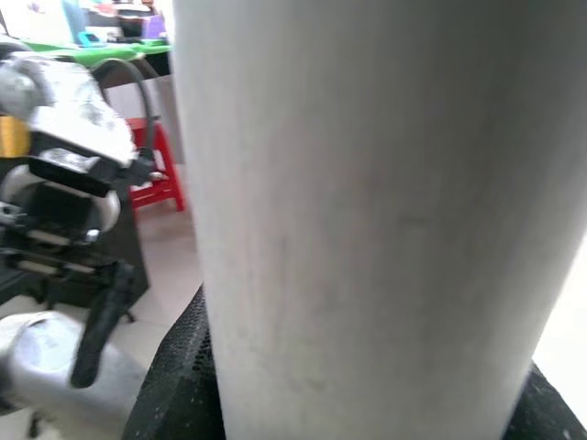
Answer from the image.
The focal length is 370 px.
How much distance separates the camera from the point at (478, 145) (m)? 0.042 m
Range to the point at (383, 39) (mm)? 38 mm
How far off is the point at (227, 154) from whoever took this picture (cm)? 4.8 cm
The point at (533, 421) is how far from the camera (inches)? 2.4 in
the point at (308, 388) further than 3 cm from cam yep
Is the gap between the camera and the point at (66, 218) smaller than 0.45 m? yep
